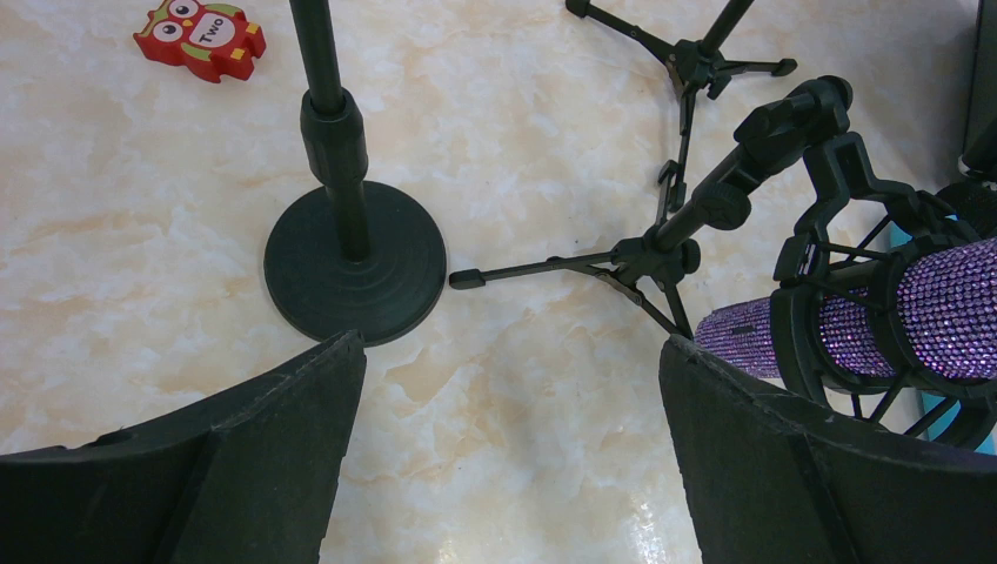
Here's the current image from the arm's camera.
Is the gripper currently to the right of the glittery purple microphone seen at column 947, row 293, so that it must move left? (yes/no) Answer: no
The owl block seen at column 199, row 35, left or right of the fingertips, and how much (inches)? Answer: 8.3 inches left, roughly.
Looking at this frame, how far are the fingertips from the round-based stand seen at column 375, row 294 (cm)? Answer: 17.4 centimeters in a straight line.
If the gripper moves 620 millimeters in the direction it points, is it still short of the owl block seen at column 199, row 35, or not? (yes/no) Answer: no
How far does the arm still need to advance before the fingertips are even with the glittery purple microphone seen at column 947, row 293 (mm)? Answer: Roughly 12 millimeters ahead of the tips.
